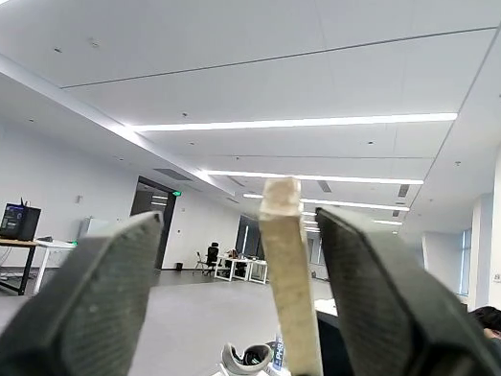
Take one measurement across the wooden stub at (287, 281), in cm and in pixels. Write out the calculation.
Actual size ≈ 1.4 cm
Opposite edges: (271, 284), (310, 279)
Size in pixels = √((310 − 271)² + (284 − 279)²) = 39 px
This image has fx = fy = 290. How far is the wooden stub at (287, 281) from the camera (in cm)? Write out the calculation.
Distance = focal length × actual size / size in pixels = 290 × 1.4 / 39 = 10.4 cm
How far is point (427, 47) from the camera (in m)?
1.90
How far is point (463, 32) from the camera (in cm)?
174.2
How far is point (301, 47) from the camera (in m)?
2.12
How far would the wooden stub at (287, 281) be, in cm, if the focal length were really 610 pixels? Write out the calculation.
Distance = focal length × actual size / size in pixels = 610 × 1.4 / 39 = 21.9 cm
